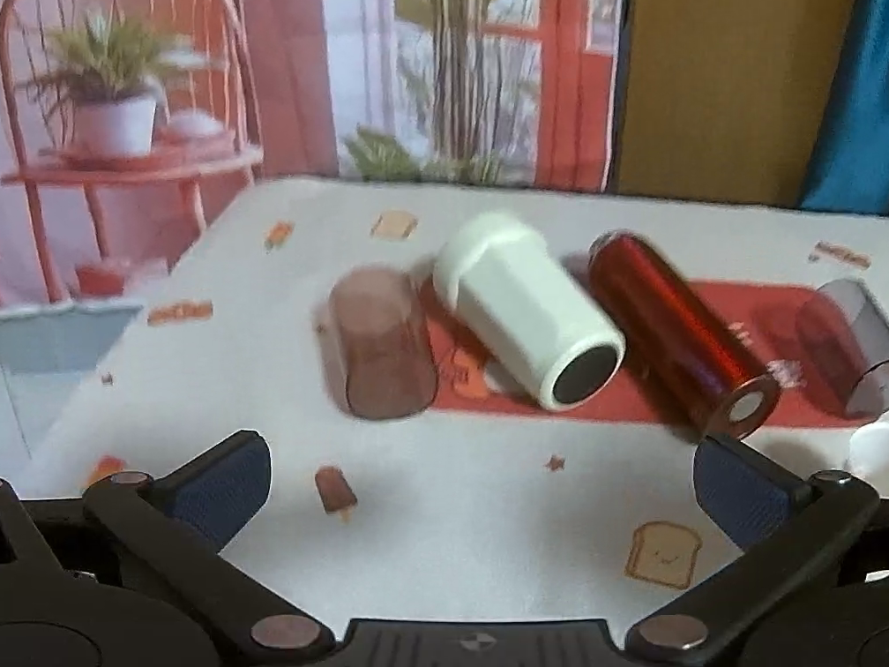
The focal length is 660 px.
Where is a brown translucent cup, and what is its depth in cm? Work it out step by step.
Position in the image: (376, 314)
Edge pixels: (367, 266), (398, 417)
Span in the image = sqrt((398 - 367)**2 + (417 - 266)**2) = 154 px
Real span ~ 11.2 cm
Distance from the camera = focal length * real span / span in the image = 660 * 11.2 / 154 = 48.0 cm
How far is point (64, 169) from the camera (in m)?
0.88
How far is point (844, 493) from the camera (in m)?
0.09
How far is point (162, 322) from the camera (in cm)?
53.0
